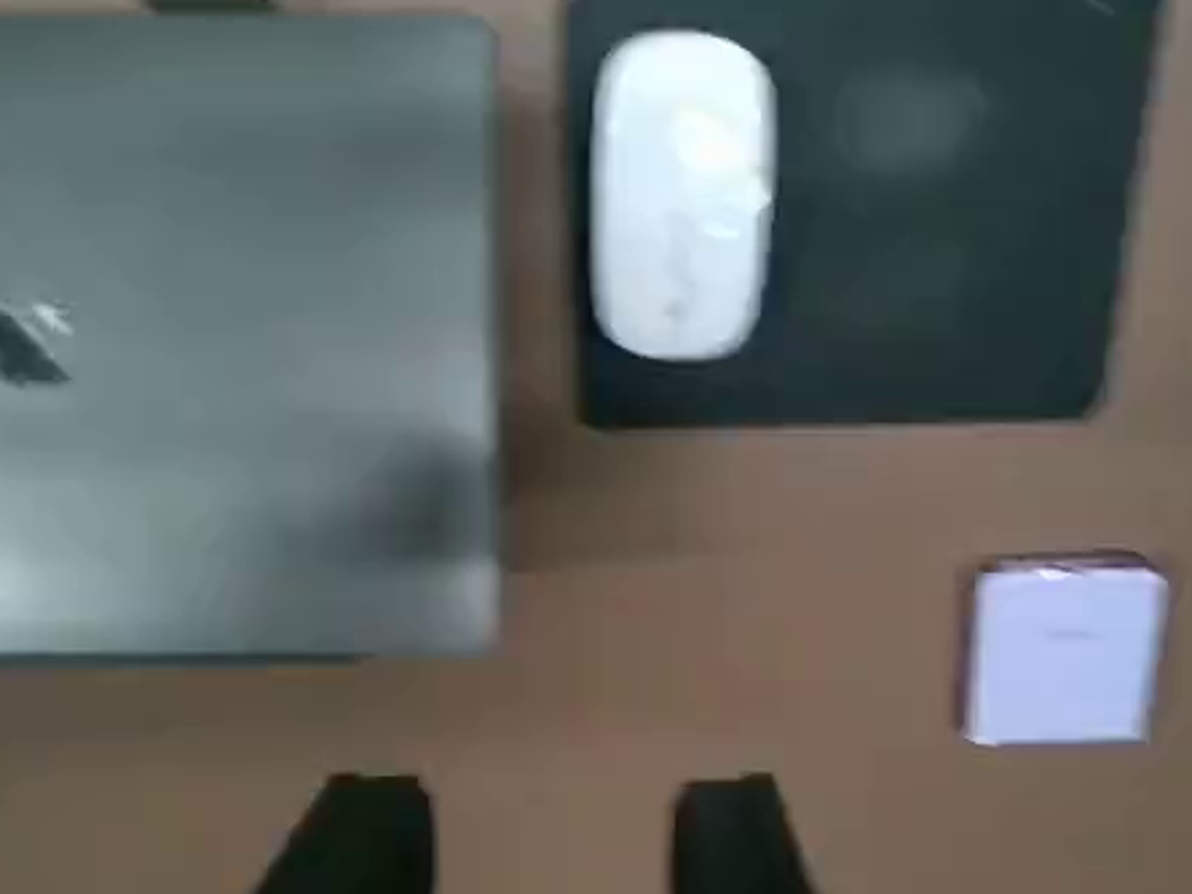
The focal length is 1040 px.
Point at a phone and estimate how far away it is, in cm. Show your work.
Pixel: (1059, 649)
Edge pixels: (965, 650), (1163, 650)
Apparent size = 1163 - 965 = 198 px
True size ≈ 8.2 cm
Depth = focal length * true size / apparent size = 1040 * 8.2 / 198 = 43.1 cm
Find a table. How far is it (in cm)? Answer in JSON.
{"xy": [770, 568], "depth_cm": 43.8}
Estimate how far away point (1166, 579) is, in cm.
43.6
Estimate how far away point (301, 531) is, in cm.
34.7
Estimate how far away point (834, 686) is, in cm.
46.1
